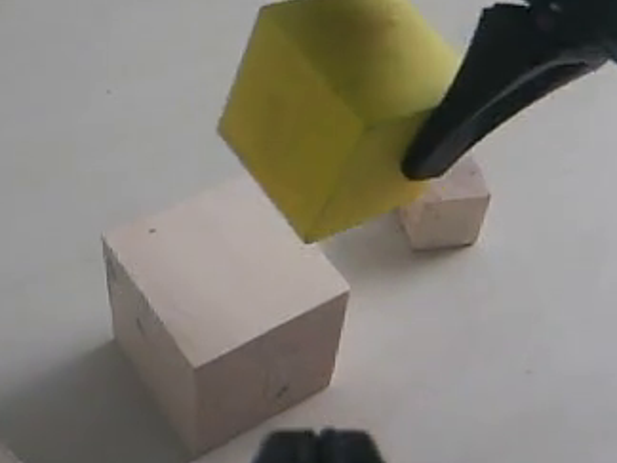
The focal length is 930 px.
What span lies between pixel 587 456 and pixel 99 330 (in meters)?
0.25

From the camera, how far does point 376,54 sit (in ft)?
0.95

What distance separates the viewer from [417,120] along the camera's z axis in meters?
0.29

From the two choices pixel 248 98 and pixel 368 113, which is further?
pixel 248 98

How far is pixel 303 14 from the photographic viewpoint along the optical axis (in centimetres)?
29.0

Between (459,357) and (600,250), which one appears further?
(600,250)

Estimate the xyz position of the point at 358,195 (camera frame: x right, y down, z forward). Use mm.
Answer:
(16, -12, 300)

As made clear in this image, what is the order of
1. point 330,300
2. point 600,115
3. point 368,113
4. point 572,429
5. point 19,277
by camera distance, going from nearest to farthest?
point 368,113 → point 330,300 → point 572,429 → point 19,277 → point 600,115

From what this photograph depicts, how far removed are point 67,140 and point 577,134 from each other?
31.6cm

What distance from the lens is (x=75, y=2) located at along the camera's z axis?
0.64 metres

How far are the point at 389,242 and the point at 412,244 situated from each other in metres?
0.01

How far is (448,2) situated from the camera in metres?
0.68

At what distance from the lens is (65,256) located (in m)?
0.50

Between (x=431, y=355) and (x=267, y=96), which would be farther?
(x=431, y=355)

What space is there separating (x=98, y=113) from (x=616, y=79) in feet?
1.13

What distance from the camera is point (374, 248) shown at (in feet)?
1.71

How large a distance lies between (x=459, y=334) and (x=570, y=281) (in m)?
0.08

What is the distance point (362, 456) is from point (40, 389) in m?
0.37

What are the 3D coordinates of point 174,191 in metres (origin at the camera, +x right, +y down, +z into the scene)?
(-0.077, -0.023, 0.536)

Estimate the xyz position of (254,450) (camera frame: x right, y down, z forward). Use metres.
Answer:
(-0.025, 0.102, 0.433)

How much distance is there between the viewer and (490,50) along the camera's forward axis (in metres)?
0.27

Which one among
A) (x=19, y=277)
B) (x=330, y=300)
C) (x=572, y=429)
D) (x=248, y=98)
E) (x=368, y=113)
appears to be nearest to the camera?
(x=368, y=113)

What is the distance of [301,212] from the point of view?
301 mm
